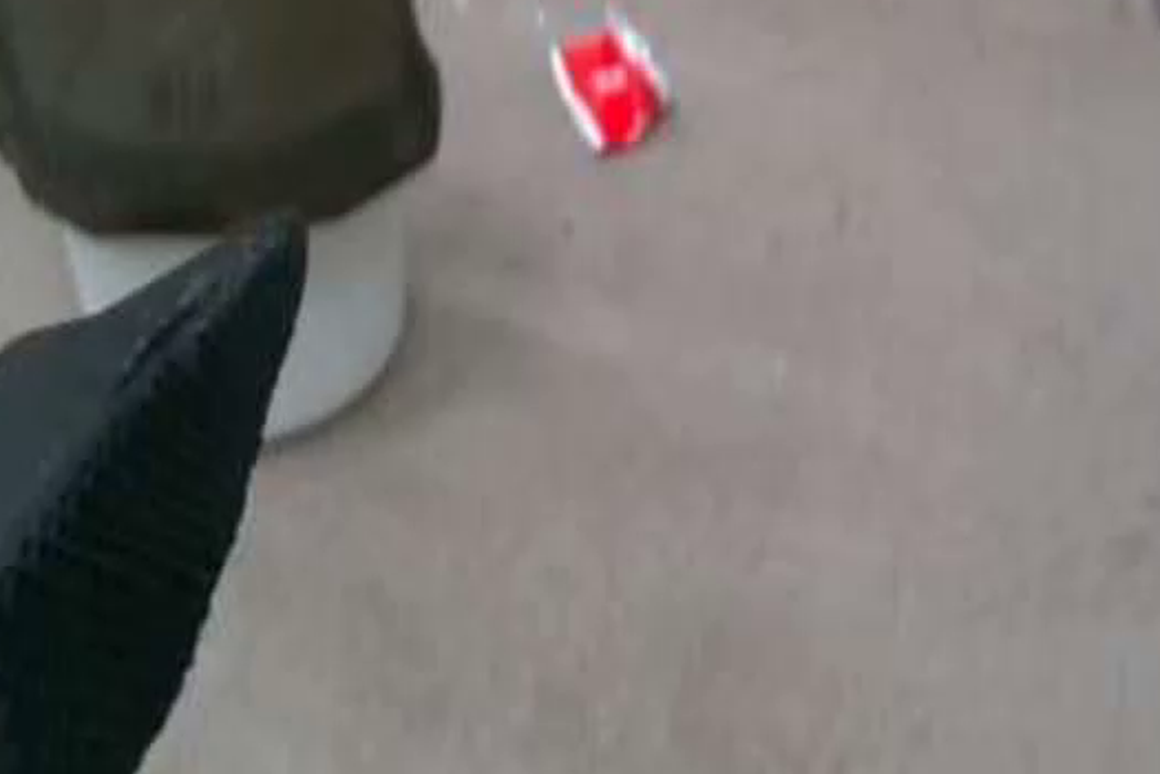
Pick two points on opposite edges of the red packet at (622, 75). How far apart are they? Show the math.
Actual span ≈ 9.5 cm
Opposite edges: (565, 111), (654, 57)
Span in pixels = sqrt((654 - 565)^2 + (111 - 57)^2) = 104 px
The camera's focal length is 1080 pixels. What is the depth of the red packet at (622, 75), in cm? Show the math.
Depth = focal length * actual span / span in pixels = 1080 * 9.5 / 104 = 98.7 cm
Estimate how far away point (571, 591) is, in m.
0.608
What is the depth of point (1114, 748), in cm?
55.8
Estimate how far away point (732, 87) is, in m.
1.101
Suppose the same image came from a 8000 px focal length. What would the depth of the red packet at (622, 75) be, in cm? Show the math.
Depth = focal length * actual span / span in pixels = 8000 * 9.5 / 104 = 730.8 cm
